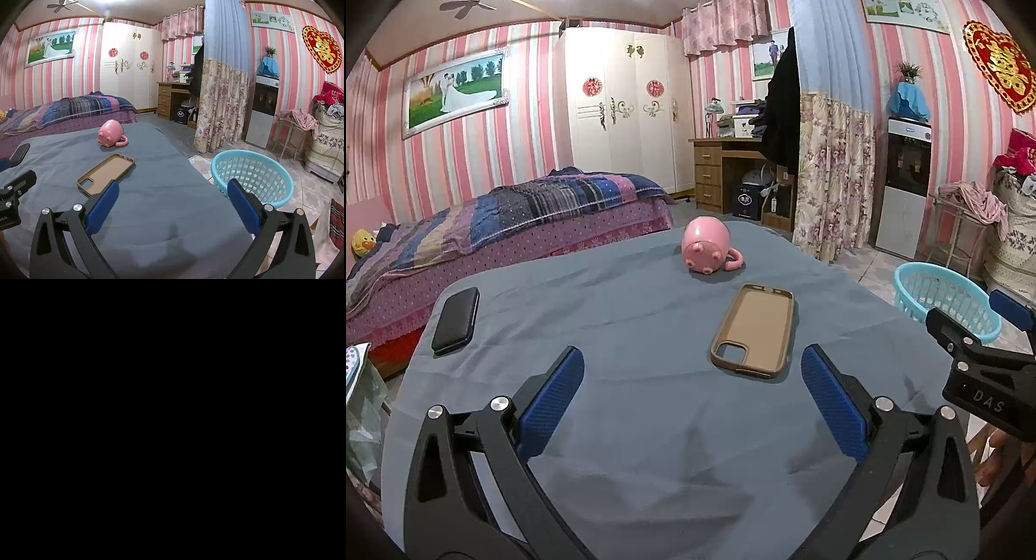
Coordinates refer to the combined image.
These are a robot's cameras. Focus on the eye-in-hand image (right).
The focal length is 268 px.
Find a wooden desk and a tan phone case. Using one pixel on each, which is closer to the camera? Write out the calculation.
Wooden desk: pixel (725, 173), depth ≈ 233.8 cm
Tan phone case: pixel (752, 329), depth ≈ 29.3 cm
Depths: 29.3 < 233.8
Answer: tan phone case
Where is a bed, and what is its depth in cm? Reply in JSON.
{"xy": [497, 223], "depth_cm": 92.0}
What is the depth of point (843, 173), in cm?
118.3
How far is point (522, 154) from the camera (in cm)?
230.0
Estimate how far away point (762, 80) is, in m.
2.102
